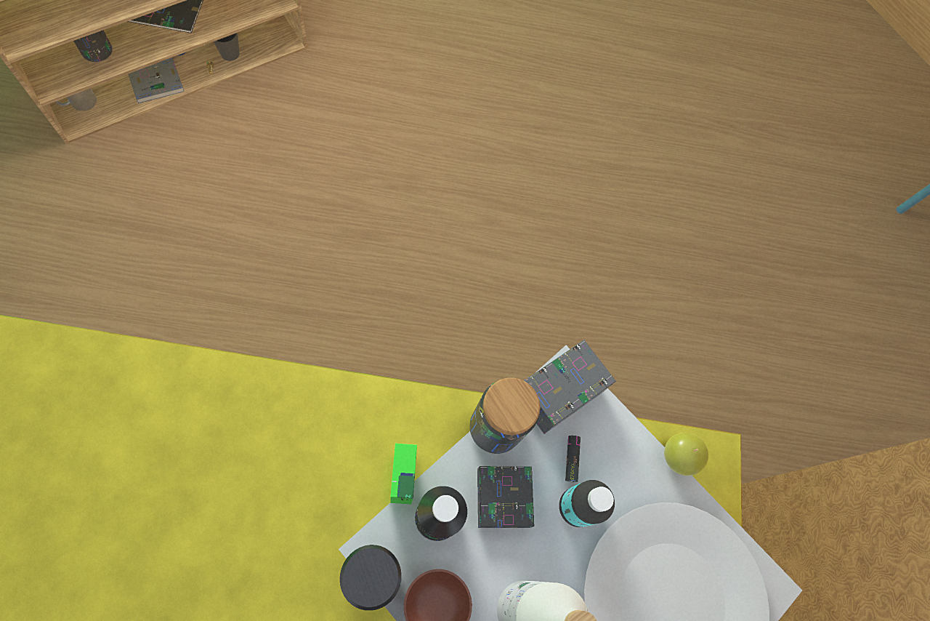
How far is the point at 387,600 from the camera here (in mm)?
810

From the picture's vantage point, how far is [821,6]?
2.679 meters

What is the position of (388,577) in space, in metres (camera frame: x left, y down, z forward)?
(0.092, 0.321, 0.819)

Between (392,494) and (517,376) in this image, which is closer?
(392,494)

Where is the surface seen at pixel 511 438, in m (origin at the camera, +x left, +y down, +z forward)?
(-0.060, 0.165, 0.877)

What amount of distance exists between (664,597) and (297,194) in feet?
5.372

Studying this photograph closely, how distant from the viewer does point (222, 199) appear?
6.938 feet

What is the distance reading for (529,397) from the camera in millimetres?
877

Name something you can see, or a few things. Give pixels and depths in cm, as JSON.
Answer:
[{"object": "bottle", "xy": [441, 513], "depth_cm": 80.4}]

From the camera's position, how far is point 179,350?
1001 mm

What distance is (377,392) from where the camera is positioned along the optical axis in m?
1.010

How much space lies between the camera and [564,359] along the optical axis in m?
0.988

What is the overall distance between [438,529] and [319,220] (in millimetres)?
1466

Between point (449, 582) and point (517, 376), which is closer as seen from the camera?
point (449, 582)

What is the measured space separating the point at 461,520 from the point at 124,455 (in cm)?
48.1

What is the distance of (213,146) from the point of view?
2178 mm

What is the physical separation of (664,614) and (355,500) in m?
0.454
